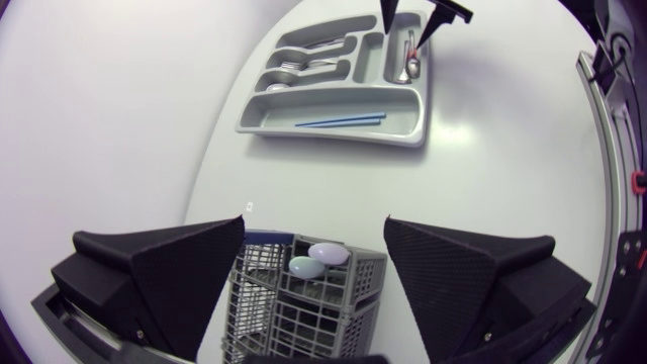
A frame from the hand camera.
Between the spot at (228, 340) and the spot at (179, 195), the one closer to the camera is the spot at (228, 340).
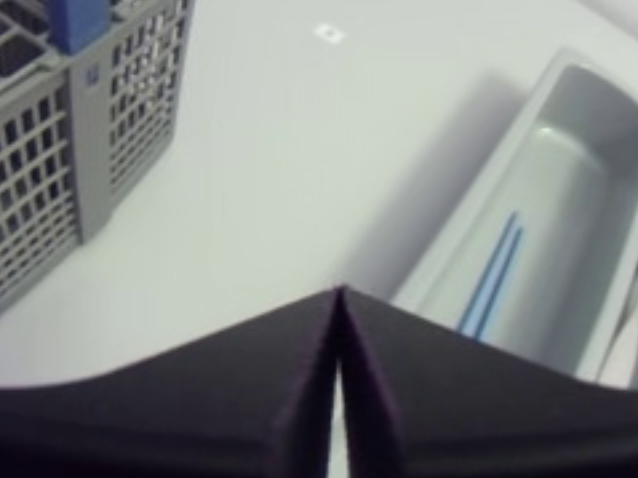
Between the spot at (246, 204) and the spot at (86, 84), the one closer to the camera is the spot at (86, 84).
